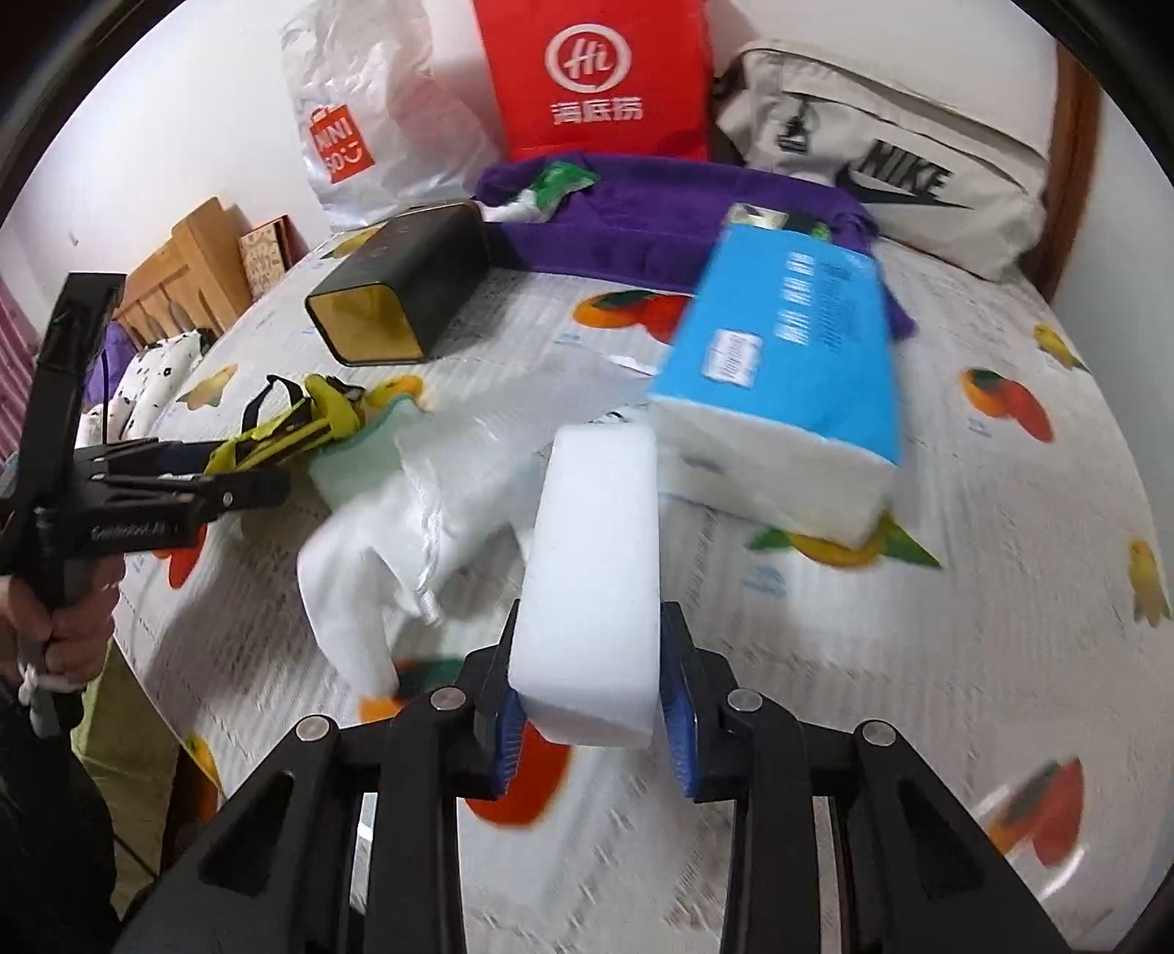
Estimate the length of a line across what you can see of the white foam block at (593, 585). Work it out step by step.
True span ≈ 2.9 cm
Endpoints: (522, 584), (660, 586)
Span in the image = √((660 − 522)² + (586 − 584)²) = 138 px
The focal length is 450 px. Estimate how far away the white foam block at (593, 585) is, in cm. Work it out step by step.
Distance = focal length × true span ÷ span in the image = 450 × 2.9 ÷ 138 = 9.5 cm
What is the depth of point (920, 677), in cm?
12.6
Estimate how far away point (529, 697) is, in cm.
8.4
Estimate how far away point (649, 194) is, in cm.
36.6
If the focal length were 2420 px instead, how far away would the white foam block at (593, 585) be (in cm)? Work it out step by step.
Distance = focal length × true span ÷ span in the image = 2420 × 2.9 ÷ 138 = 50.9 cm
